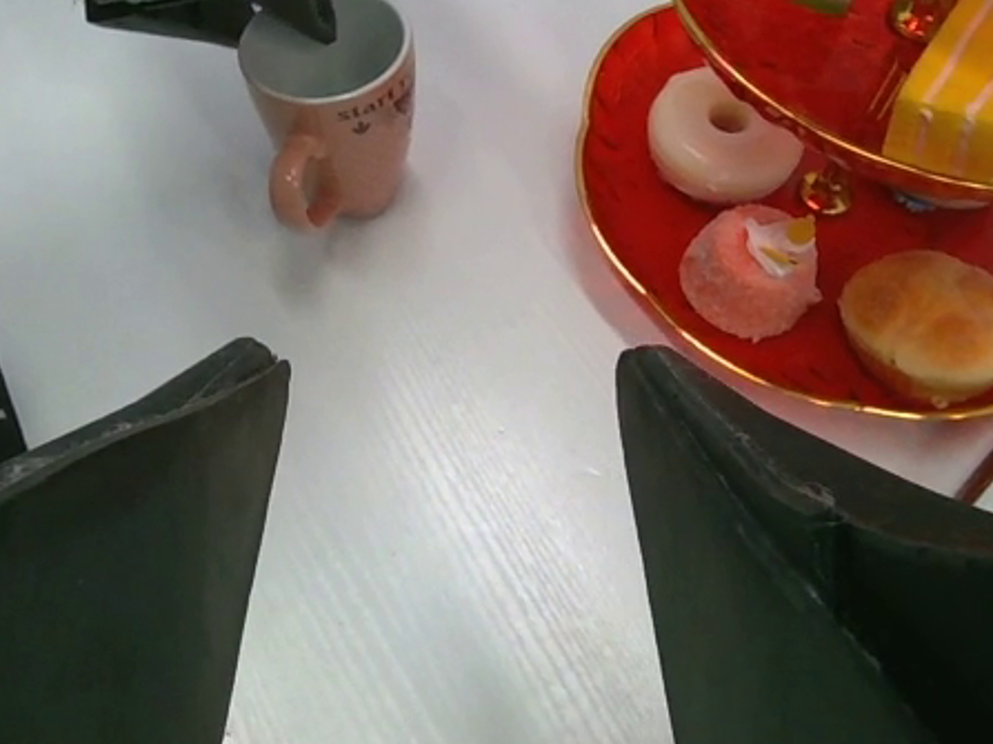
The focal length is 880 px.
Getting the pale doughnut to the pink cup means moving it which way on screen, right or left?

Left

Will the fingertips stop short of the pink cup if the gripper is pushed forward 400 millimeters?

No

